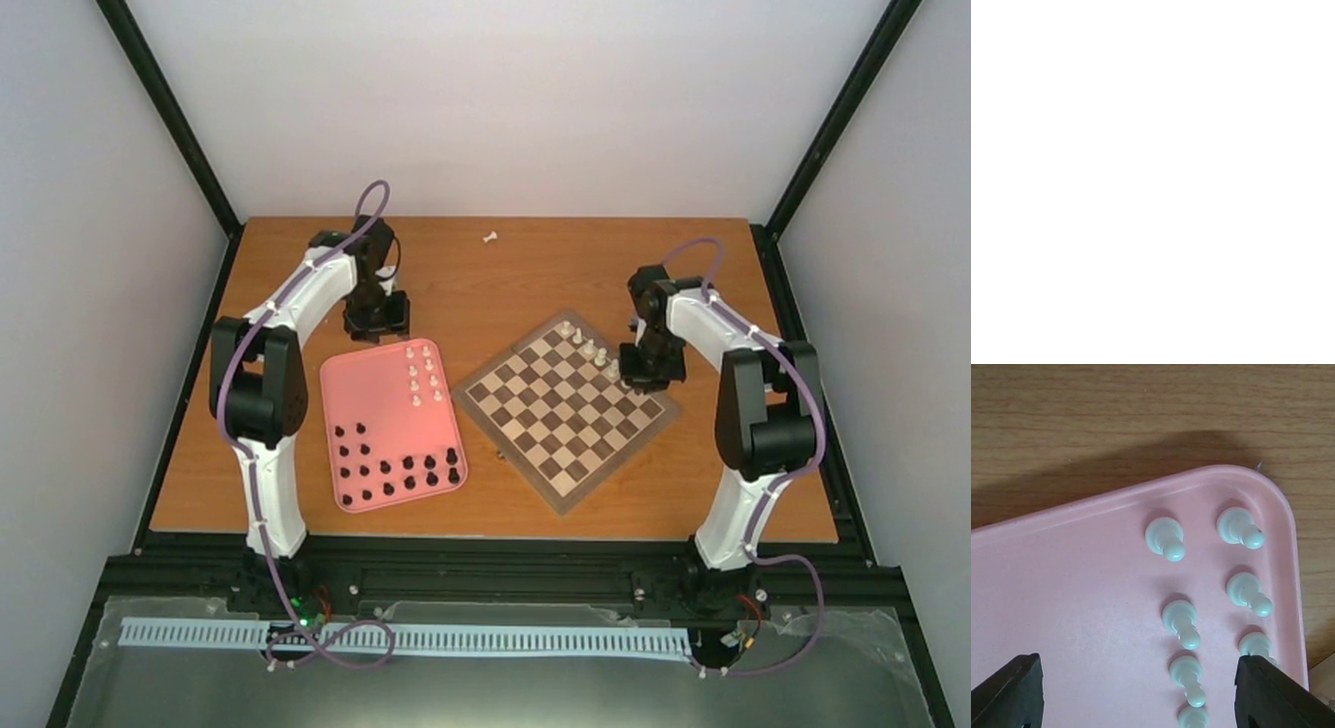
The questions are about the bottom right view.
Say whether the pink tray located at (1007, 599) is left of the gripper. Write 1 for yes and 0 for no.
1
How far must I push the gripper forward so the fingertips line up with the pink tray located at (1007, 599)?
62 millimetres
